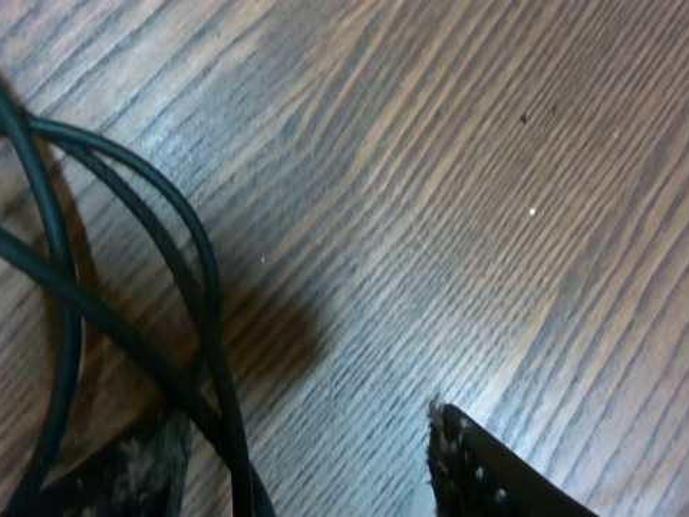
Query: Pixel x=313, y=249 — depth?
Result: It's 121 mm away.
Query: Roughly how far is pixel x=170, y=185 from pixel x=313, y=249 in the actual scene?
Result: I'd say 39 mm.
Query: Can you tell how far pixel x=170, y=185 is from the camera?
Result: Approximately 109 mm.
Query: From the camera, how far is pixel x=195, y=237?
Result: Somewhere near 111 mm.
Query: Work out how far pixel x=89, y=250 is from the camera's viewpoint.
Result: I'd estimate 106 mm.
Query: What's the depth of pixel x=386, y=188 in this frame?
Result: Its depth is about 125 mm.
